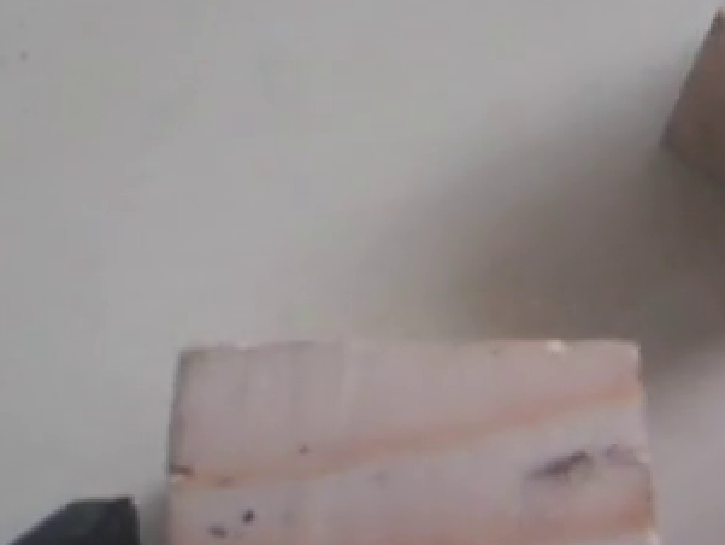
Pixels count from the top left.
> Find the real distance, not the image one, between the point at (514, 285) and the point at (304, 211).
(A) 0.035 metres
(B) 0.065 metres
(A) 0.035 metres
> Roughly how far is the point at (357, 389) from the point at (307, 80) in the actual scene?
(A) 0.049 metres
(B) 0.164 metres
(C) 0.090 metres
(C) 0.090 metres
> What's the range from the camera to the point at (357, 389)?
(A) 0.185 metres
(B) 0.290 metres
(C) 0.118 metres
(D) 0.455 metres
(C) 0.118 metres
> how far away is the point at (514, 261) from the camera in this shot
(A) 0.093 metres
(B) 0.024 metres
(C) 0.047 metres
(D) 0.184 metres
(D) 0.184 metres
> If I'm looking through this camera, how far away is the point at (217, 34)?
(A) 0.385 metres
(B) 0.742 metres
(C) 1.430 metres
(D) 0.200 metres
(D) 0.200 metres
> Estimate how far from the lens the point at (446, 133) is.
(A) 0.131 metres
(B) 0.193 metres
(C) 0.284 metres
(B) 0.193 metres
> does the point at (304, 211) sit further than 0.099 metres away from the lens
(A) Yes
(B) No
(A) Yes
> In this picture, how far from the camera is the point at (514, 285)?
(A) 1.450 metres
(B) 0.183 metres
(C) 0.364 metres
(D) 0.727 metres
(B) 0.183 metres
